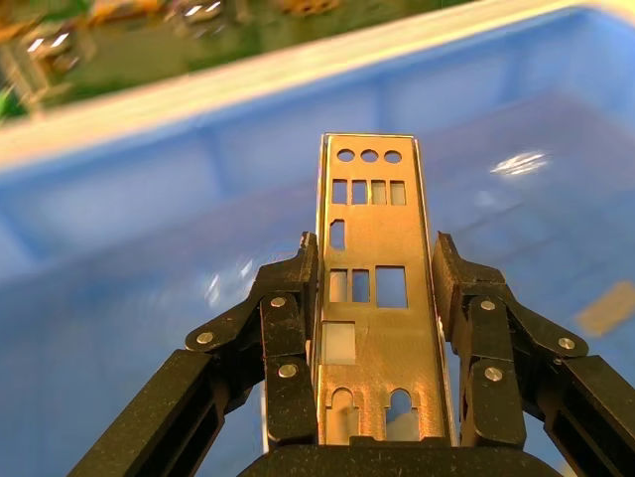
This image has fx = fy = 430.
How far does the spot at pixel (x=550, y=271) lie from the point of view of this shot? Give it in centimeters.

Close to 26.2 centimeters.

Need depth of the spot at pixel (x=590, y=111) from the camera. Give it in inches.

It's roughly 14.1 inches from the lens.

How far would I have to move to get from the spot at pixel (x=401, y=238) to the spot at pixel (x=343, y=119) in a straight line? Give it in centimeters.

Roughly 18.3 centimeters.

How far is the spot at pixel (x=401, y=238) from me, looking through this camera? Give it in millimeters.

Around 166 millimeters.

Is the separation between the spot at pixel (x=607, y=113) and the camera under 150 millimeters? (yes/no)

No.

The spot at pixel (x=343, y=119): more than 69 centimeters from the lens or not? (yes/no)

No.

